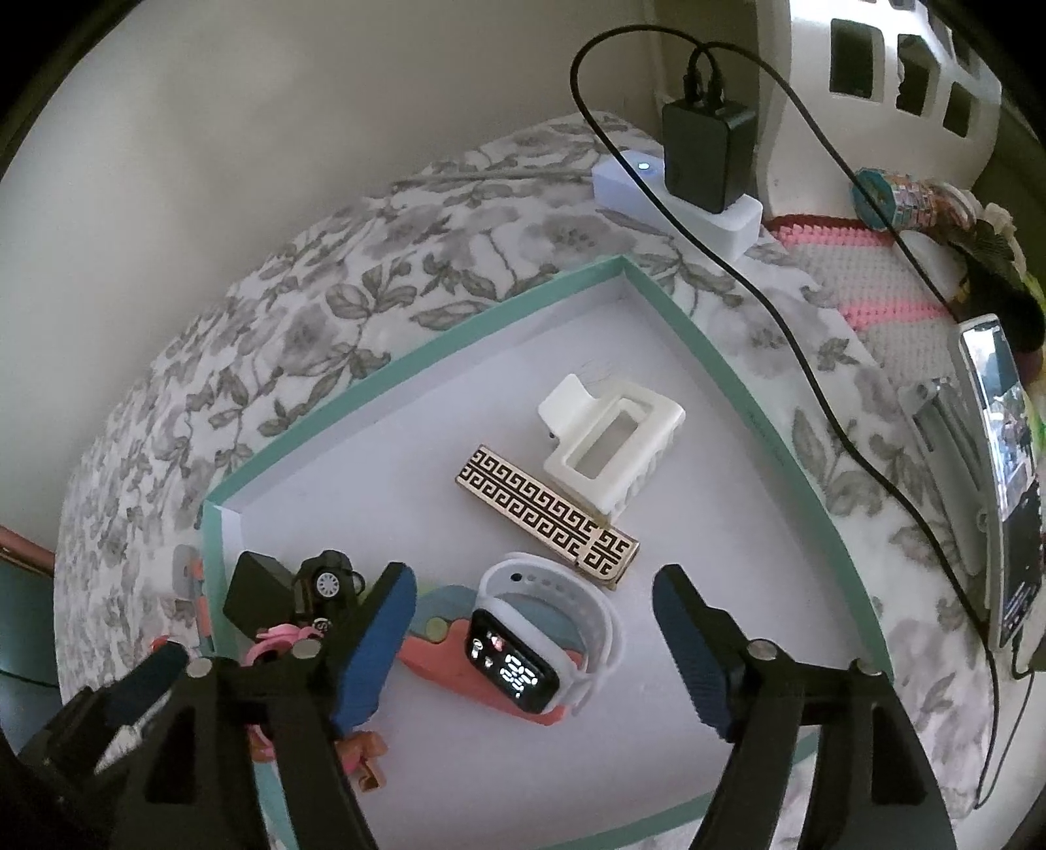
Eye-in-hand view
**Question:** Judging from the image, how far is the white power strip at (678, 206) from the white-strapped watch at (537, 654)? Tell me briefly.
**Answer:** Estimated: 23.9 cm.

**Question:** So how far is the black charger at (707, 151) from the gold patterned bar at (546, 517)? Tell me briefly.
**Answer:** Estimated: 20.0 cm.

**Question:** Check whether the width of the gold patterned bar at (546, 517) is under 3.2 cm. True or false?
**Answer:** true

